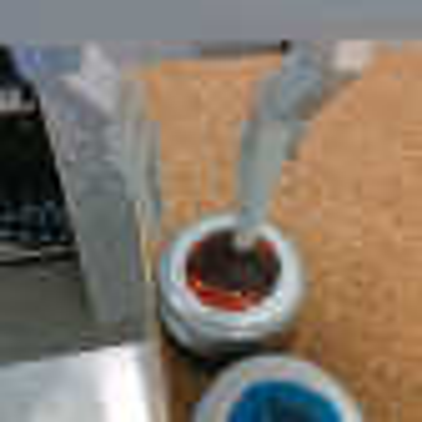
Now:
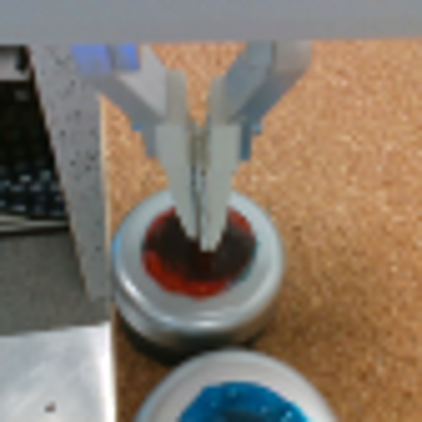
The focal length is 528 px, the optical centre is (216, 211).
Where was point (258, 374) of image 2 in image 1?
[291, 373]
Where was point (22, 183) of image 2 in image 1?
[27, 212]
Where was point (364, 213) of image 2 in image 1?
[368, 233]
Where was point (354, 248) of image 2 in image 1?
[362, 264]
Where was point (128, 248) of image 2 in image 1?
[172, 272]
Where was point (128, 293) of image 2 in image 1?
[173, 309]
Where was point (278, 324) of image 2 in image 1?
[301, 333]
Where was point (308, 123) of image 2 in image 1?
[315, 153]
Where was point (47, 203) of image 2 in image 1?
[53, 229]
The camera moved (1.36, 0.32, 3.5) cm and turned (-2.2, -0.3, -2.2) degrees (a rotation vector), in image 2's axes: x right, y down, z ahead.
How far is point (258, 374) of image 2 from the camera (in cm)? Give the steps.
Same point in image 1: (291, 373)
Lens distortion: small
With the camera's turn undone = (291, 373) rotated by (2.2, 0.3, 2.2) degrees = (287, 354)
Disparity in x = 287 - 258 = 29 px
Pixels from centre = 287 - 216 = 71 px
Depth = (focal length * move right - pixels from centre * move ahead) / disparity = (528 * 1.36 - 71 * 3.5) / 29 = (718.08 - 248.5) / 29 = 469.58 / 29 = 16.2 cm
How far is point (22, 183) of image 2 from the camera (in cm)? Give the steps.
Same point in image 1: (27, 212)
Lens distortion: small
With the camera's turn undone = (27, 212) rotated by (2.2, 0.3, 2.2) degrees = (30, 185)
Disparity in x = 30 - 22 = 8 px, too small to triangulate
Depth: about 176.2 cm
